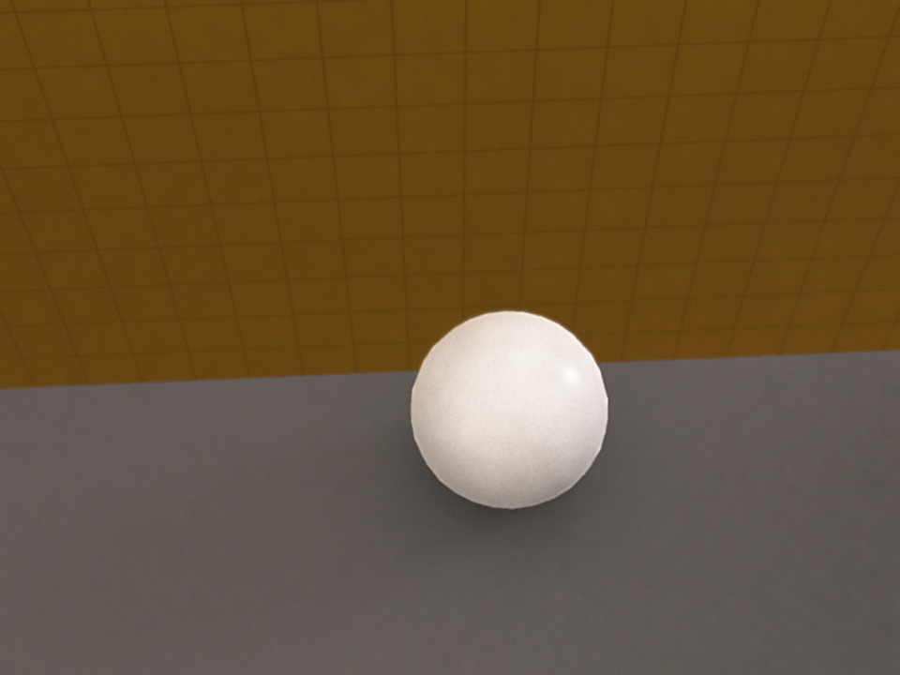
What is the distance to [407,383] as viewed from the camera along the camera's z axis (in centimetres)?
46.1

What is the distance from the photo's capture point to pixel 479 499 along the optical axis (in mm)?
407

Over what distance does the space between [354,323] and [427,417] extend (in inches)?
25.44

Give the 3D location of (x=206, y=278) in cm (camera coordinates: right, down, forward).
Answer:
(-18.0, -4.3, 98.8)

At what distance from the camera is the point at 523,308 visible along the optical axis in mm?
1038

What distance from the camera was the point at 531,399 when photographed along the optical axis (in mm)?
388

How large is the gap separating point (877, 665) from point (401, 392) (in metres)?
0.175

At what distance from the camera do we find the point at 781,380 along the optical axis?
462 mm

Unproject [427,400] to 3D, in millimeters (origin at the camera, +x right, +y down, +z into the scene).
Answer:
(-7, 19, 401)

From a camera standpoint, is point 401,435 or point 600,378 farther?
point 401,435

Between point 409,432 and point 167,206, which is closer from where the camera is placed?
point 409,432

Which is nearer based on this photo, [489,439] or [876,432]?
[489,439]

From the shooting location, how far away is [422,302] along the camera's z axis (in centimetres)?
102.4

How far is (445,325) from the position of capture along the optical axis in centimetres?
105.1

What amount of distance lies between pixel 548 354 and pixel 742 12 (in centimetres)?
47.8

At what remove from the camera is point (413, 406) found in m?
0.411

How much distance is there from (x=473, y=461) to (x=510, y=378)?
27 millimetres
